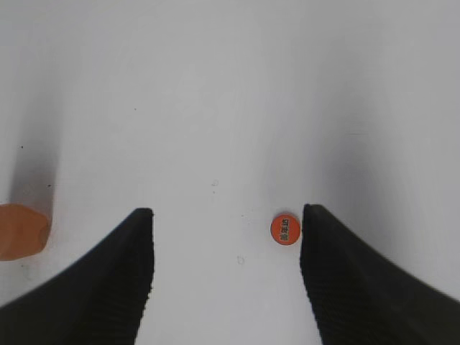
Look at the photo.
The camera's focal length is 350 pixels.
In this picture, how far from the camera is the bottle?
370 mm

